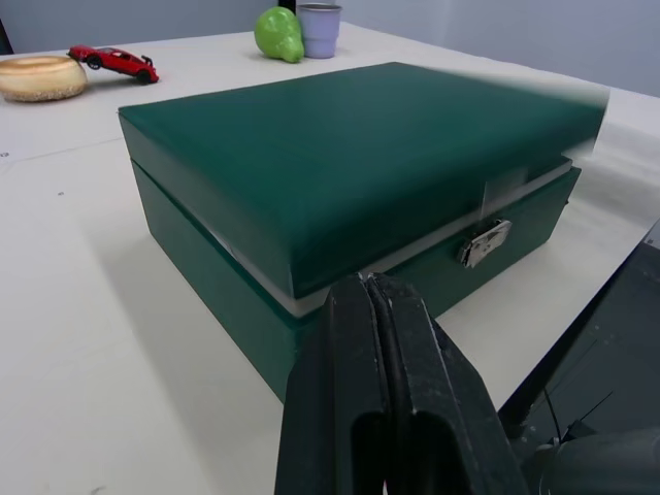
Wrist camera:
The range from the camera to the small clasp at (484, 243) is 19.7 cm.
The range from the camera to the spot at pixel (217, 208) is 15.1 cm.
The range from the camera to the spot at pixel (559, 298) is 23.2 cm.
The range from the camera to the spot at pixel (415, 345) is 6.6 cm.
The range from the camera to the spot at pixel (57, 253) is 24.1 cm.
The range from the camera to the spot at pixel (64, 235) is 25.5 cm.
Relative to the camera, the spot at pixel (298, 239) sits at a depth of 12.0 cm.
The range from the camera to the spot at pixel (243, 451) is 15.3 cm.
